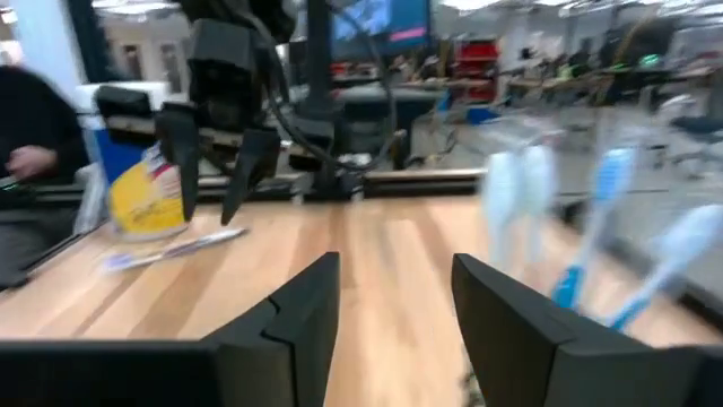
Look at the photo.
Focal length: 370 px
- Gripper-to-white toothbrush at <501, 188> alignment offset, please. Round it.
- right by 5 centimetres / up by 1 centimetre
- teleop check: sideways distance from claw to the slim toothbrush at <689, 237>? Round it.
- right by 14 centimetres
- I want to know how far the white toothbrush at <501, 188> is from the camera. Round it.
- 16 centimetres
